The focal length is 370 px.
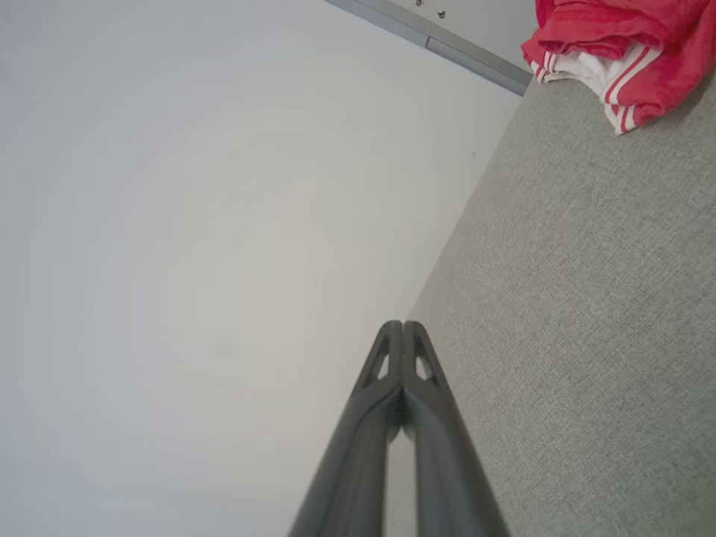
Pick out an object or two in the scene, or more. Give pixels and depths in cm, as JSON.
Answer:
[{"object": "garment", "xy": [623, 45], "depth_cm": 18.2}]

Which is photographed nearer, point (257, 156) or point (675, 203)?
point (675, 203)

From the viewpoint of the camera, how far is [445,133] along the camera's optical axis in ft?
1.734

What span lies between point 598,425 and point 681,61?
6.89 inches

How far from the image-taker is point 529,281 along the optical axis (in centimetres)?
23.2

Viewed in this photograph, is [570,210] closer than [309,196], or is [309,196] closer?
[570,210]

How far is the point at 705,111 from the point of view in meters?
0.144

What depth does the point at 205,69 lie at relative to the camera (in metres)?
0.484

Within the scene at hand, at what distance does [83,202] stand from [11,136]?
0.111m

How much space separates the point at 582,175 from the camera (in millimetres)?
212

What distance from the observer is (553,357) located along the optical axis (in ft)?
0.636

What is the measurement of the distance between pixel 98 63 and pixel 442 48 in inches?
17.17

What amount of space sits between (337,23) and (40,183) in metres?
0.453

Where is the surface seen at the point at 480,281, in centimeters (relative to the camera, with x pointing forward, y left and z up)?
(29.4, -10.1, -1.1)

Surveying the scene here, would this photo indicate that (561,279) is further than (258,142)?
No

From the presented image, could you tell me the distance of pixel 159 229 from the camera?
0.564 meters

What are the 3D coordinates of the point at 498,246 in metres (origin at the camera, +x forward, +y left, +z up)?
(0.284, -0.113, 0.017)

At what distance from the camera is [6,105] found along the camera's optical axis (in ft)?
1.588
